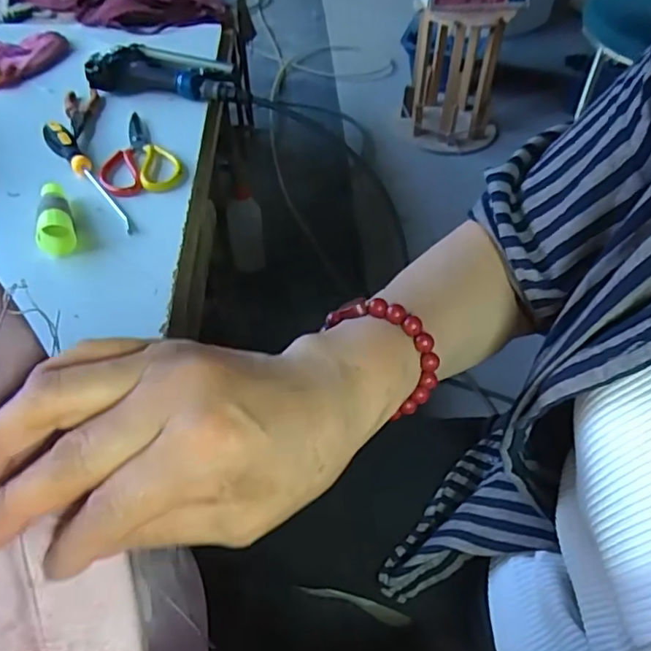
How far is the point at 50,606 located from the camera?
0.644 ft

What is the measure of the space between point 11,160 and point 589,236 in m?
0.732

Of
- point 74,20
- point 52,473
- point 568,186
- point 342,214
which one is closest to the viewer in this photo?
point 52,473

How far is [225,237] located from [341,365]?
0.927 meters

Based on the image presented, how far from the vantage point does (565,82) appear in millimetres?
1564

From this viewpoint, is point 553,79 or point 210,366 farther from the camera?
point 553,79

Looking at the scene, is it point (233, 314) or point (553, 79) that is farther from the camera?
point (553, 79)

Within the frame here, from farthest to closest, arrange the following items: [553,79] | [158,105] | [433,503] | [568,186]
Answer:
[553,79]
[158,105]
[433,503]
[568,186]

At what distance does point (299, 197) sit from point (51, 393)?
1.243m

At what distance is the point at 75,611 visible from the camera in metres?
0.199

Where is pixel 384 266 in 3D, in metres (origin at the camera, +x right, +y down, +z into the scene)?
(0.138, -0.136, 1.349)

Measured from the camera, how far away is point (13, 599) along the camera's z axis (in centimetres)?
19.2

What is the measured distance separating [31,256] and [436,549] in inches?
20.85

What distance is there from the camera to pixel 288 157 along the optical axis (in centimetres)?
141.4

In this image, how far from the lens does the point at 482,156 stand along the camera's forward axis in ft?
5.019

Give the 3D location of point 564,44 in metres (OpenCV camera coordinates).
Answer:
(0.681, -0.799, 1.658)

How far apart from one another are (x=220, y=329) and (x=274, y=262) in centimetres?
21.5

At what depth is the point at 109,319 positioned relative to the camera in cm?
60.8

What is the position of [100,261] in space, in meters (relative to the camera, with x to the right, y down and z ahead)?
(-0.249, -0.070, 0.654)

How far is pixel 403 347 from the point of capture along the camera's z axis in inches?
10.95

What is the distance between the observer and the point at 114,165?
761 mm

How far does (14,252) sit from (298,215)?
787mm

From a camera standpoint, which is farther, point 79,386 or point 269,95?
point 269,95
